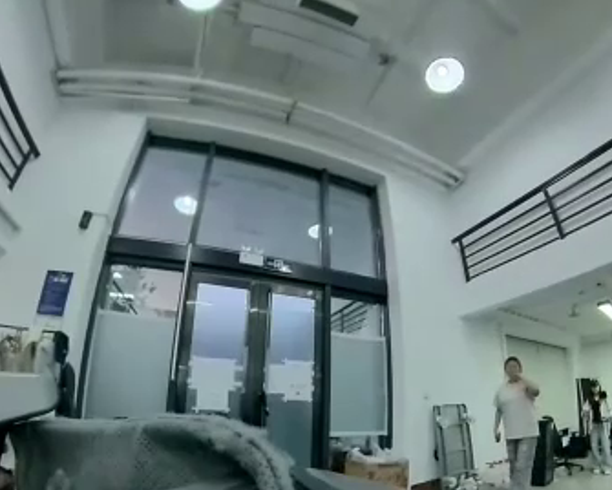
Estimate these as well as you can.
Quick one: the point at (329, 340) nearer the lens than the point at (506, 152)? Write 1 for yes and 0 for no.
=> 1
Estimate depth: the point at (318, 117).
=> 4.12 m
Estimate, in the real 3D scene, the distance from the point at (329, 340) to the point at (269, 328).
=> 0.74 m
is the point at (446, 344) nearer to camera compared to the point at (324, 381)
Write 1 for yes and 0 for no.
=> 0
